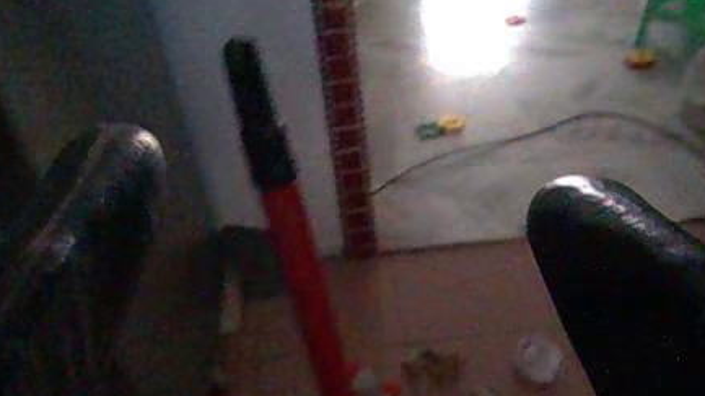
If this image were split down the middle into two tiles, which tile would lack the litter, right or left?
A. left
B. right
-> A
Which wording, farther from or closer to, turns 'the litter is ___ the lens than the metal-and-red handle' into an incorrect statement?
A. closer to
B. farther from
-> A
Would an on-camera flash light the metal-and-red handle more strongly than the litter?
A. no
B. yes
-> B
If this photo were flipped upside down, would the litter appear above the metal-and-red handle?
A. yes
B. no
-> A
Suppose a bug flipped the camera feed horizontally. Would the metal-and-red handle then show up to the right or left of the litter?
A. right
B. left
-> A
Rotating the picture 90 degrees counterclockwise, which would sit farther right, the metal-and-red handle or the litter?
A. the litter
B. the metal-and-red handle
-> A
